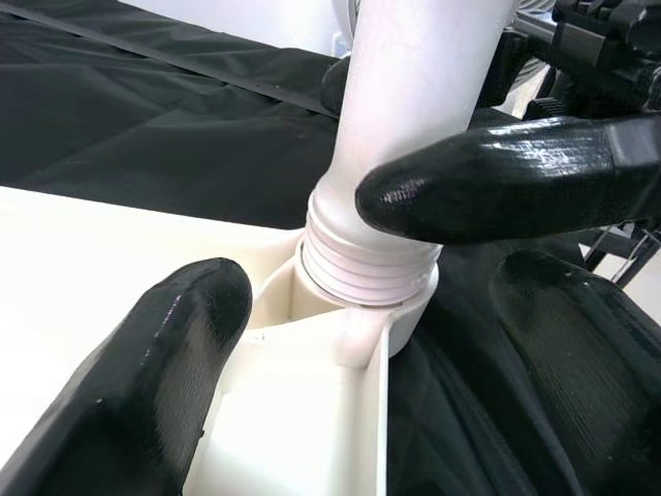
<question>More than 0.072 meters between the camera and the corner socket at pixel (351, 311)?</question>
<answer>yes</answer>
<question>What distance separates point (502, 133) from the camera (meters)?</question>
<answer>It's roughly 0.088 meters from the lens.</answer>
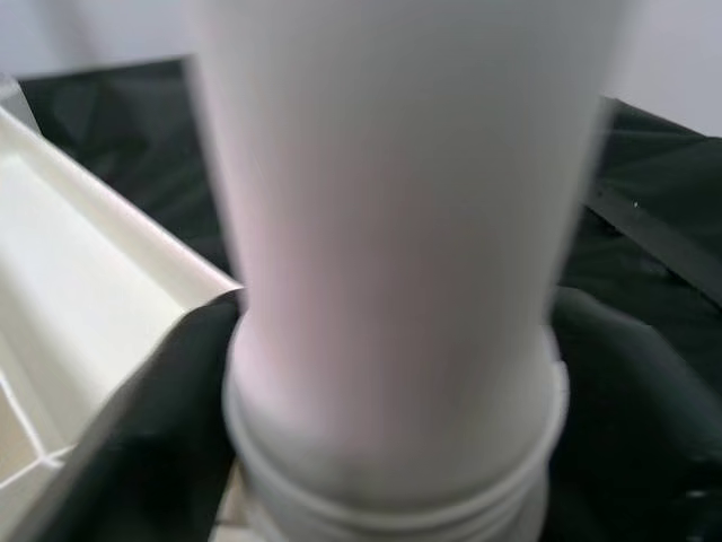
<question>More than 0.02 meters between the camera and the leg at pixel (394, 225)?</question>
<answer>yes</answer>
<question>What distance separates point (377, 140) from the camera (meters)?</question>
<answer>It's roughly 0.047 meters from the lens.</answer>
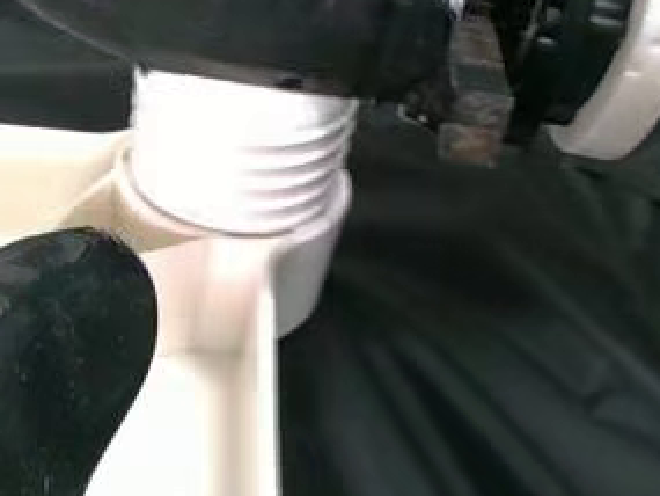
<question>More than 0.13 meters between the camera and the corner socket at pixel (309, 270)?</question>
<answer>yes</answer>
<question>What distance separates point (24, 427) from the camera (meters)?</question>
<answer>It's roughly 0.071 meters from the lens.</answer>
